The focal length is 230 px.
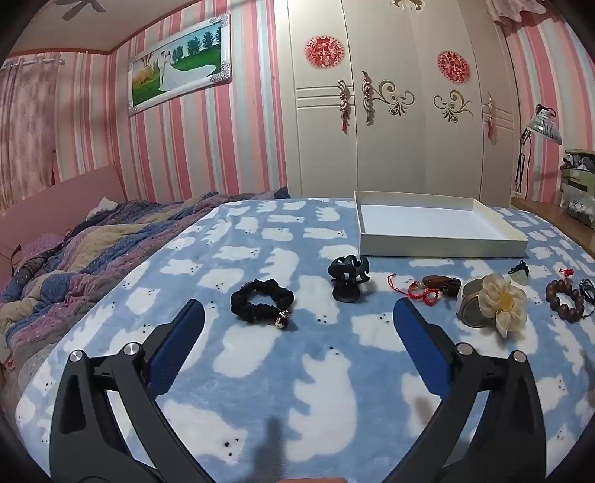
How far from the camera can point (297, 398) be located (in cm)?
14.5

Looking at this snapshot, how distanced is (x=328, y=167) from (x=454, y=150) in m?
0.746

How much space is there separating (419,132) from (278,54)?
34.43 inches

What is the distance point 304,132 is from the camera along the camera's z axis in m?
1.168

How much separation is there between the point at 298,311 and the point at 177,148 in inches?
90.16

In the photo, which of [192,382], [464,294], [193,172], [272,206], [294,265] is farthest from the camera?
[193,172]

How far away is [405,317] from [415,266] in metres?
0.232

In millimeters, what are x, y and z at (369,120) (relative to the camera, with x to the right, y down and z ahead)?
(378, -617, 1049)

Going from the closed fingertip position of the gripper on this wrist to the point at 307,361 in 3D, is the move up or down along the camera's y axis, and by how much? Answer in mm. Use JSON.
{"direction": "down", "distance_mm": 71}

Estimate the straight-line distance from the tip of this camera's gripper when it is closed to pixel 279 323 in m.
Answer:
0.098

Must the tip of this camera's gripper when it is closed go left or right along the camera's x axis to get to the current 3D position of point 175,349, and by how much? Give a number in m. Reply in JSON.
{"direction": "left", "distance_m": 0.049}

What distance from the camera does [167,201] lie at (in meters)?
2.211

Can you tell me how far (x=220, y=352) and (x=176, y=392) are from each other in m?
0.060

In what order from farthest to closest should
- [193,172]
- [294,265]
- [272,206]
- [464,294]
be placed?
1. [193,172]
2. [272,206]
3. [294,265]
4. [464,294]

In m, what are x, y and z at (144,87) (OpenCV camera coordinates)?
(-1.627, -1.614, 1.644)

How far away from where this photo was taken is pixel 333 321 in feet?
0.725

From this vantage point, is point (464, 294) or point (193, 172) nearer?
point (464, 294)

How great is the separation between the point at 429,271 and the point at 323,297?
15.8 cm

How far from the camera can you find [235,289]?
0.905 feet

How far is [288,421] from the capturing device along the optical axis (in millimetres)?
127

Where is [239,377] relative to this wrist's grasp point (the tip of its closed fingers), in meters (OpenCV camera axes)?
(-0.048, 0.082, 0.032)

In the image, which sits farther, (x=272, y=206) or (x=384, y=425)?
(x=272, y=206)

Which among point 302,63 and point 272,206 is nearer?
point 272,206

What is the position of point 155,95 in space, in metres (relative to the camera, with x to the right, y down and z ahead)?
(-1.450, -1.464, 1.680)

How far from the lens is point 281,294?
0.808ft

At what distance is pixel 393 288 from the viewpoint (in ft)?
0.846

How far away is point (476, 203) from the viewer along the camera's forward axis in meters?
0.454
